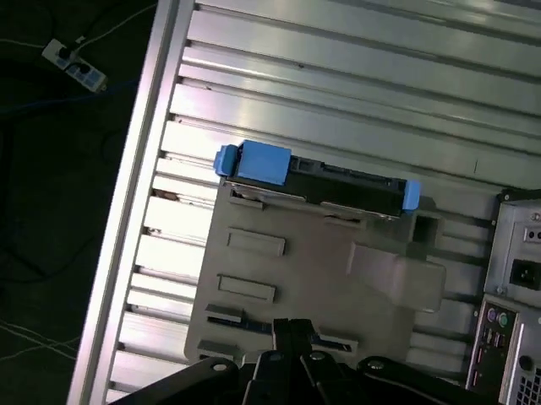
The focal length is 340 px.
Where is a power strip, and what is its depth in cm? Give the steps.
Pixel: (95, 80)
Endpoints: (46, 46), (105, 88)
Apparent span = sqrt((105 - 46)^2 + (88 - 46)^2) = 72 px
Physical span ≈ 24.1 cm
Distance = focal length * physical span / apparent span = 340 * 24.1 / 72 = 113.8 cm
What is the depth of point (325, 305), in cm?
33.0
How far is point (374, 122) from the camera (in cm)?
34.6
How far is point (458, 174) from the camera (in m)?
0.343
